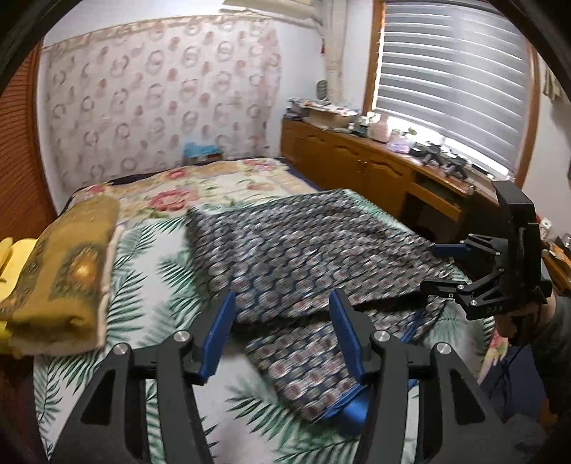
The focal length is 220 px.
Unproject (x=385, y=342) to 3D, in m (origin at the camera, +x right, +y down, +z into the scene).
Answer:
(0.038, 0.039, 0.068)

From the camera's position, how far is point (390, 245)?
0.35 metres

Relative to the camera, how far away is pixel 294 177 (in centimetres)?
129.0

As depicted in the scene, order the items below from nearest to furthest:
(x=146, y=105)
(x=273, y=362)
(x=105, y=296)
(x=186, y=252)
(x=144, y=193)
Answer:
1. (x=273, y=362)
2. (x=105, y=296)
3. (x=186, y=252)
4. (x=144, y=193)
5. (x=146, y=105)

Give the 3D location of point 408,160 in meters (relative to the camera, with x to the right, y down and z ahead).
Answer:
(0.781, -0.480, 1.148)

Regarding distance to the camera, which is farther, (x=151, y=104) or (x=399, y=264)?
(x=151, y=104)

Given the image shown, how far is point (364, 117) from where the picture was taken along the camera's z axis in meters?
1.62

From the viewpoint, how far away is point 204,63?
1352 millimetres

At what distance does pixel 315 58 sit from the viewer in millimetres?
1753

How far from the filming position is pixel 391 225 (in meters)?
0.41

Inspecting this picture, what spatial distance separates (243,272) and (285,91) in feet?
7.34

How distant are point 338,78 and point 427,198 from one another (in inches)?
57.49

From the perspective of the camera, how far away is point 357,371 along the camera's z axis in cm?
6.2

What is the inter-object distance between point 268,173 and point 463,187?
1201mm

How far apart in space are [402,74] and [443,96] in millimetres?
410

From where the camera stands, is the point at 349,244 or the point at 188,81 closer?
the point at 349,244

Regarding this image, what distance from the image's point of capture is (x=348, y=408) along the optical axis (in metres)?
0.14

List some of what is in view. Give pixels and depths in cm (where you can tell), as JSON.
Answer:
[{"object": "bed", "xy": [150, 250], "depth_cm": 29.0}, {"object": "folded yellow-brown blanket", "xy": [67, 264]}, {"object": "patterned garment", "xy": [303, 257], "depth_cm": 29.3}]
